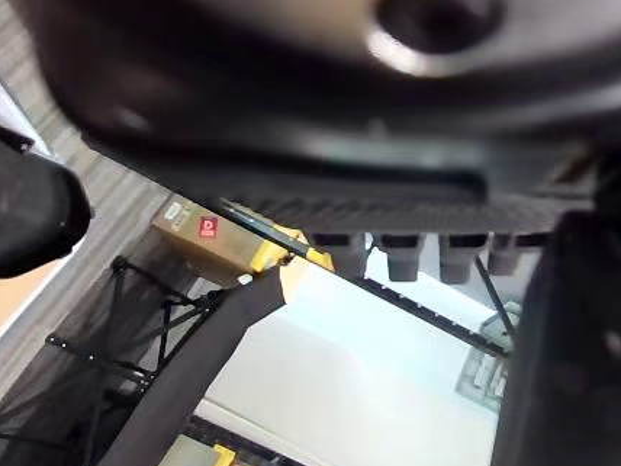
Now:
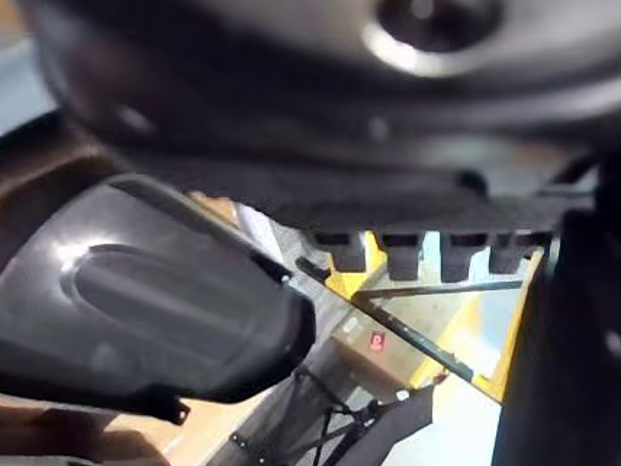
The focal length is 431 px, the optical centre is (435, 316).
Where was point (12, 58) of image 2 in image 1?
out of view
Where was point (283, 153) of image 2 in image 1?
on the gripper
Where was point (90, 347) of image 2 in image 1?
out of view
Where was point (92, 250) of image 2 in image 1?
out of view
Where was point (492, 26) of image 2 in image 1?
on the gripper
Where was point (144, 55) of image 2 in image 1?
on the gripper
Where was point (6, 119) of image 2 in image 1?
out of view
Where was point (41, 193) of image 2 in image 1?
out of view
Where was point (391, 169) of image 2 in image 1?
on the gripper
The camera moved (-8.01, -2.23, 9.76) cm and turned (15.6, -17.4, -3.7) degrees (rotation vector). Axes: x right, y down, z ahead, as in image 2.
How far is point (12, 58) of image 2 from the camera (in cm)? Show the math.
Match in image 1: out of view, so can't triangulate
Depth ≈ 21.2 cm
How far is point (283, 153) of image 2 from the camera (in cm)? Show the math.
Match in image 1: it moves with the camera, so can't triangulate
Depth ≈ 5.0 cm
